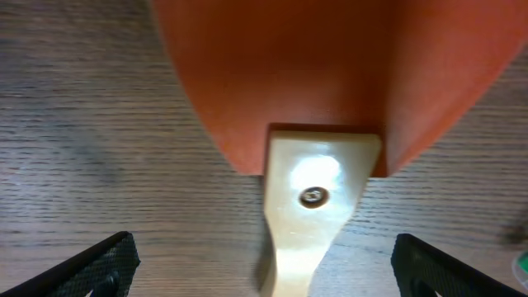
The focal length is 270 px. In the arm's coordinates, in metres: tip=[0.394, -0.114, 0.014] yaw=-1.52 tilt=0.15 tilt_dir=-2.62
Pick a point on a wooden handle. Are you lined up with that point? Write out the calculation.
Wooden handle: at (322, 163)
Where the gripper would land: (257, 199)
Gap right in the image ≈ 0.020 m
Gap up in the image ≈ 0.030 m
Image right, in the arm's axes = (cos(yaw), sin(yaw)) = (cos(-1.52), sin(-1.52)) = (0.051, -0.999)
Image up, in the arm's axes = (-sin(yaw), cos(yaw)) = (0.999, 0.051)
Move = gap right × image right + gap up × image up = 0.020 × (0.051, -0.999) + 0.030 × (0.999, 0.051) = (0.031, -0.018) m
Target = tip + move = (0.394, -0.114) + (0.031, -0.018) = (0.425, -0.132) m
Distance to move = √(0.031² + (-0.018)²) = 0.036 m
Lined up (within 0.02 m)? 0.036 ≥ 0.02, so no
